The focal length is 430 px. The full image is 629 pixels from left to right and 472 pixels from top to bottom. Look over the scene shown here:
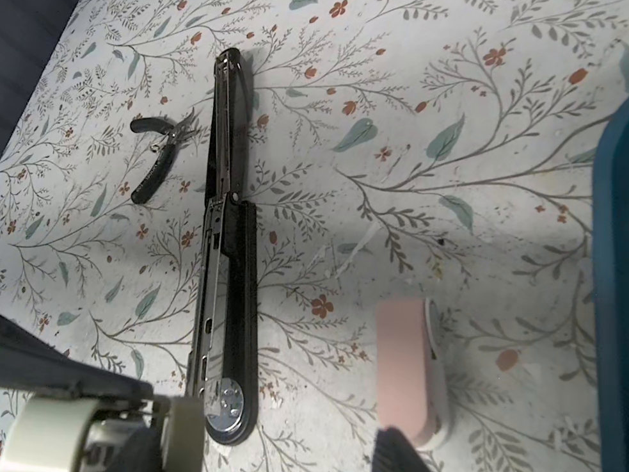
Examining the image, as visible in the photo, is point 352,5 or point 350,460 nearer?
point 350,460

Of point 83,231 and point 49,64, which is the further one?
point 49,64

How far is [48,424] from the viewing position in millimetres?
90

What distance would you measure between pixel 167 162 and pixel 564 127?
0.302 m

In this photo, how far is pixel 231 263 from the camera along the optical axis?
0.957ft

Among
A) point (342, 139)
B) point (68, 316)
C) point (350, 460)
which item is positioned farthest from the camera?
point (68, 316)

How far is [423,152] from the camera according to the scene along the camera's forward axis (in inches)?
10.91

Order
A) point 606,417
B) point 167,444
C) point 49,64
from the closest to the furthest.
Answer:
point 167,444 < point 606,417 < point 49,64

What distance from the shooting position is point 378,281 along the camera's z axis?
26.2 cm

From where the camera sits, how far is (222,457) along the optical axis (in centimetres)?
26.7

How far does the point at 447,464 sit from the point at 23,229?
48.3cm

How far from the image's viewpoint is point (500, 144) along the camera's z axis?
257 millimetres

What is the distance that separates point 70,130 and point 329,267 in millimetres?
407

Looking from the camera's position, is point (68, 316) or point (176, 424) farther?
point (68, 316)

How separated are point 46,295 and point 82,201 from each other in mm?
96

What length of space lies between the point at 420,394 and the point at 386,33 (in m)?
0.244

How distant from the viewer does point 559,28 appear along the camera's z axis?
0.871ft

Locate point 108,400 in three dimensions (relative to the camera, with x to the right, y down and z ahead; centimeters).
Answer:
(-5.0, 3.7, 10.2)

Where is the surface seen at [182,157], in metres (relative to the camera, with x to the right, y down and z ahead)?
(-0.124, -0.069, 0.384)

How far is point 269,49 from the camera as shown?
0.381 metres

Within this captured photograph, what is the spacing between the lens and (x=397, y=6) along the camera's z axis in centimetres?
32.8

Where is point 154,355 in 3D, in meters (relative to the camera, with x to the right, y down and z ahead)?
(-0.121, 0.083, 0.318)

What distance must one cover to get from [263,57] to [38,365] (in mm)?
337
